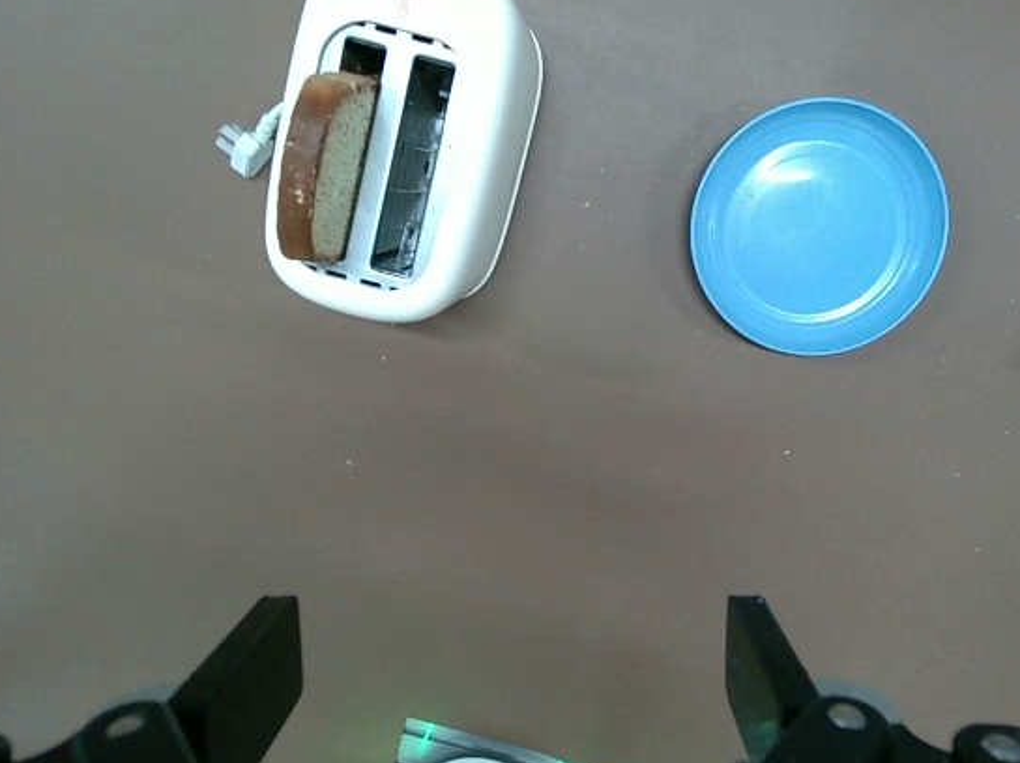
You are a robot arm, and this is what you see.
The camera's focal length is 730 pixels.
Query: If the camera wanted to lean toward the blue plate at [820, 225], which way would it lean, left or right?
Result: right
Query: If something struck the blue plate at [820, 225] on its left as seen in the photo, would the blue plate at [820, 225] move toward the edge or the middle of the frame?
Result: the edge
